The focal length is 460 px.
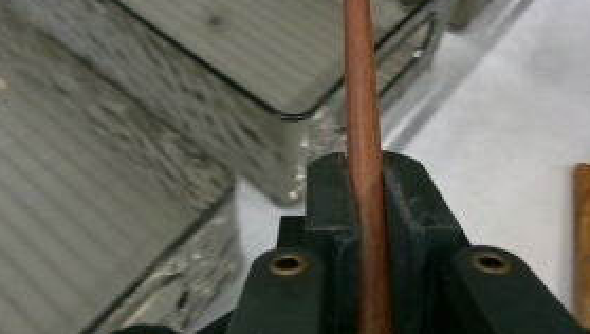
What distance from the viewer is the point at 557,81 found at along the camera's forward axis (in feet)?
0.96

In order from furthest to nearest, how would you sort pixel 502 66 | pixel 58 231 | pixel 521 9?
1. pixel 521 9
2. pixel 502 66
3. pixel 58 231

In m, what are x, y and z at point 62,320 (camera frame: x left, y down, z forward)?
(0.099, 0.066, 0.203)

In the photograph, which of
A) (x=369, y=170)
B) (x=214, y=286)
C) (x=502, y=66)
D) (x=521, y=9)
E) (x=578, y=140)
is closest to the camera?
(x=369, y=170)

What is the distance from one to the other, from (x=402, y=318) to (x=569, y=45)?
1.027ft

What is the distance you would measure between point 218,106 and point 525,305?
164 mm

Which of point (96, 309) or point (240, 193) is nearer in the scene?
point (96, 309)

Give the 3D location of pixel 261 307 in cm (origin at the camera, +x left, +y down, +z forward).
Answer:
(0.4, 1.9, 6.3)

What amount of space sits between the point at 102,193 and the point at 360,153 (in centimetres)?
17.1

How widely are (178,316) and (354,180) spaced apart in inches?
4.41

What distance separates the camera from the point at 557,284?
0.22 m

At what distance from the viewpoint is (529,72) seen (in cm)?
29.6

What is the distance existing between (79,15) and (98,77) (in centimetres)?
8.2

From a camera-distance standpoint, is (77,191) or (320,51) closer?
(77,191)

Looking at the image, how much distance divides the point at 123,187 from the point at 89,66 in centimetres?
7.2

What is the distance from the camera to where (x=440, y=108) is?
0.908ft

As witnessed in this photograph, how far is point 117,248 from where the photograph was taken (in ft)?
0.73

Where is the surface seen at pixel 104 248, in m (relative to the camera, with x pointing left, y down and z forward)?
(0.089, 0.038, 0.221)

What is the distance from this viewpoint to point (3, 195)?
0.24 metres

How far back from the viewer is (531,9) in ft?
1.09

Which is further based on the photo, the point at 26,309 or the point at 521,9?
the point at 521,9

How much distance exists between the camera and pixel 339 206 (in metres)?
0.09

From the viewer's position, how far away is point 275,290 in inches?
2.61
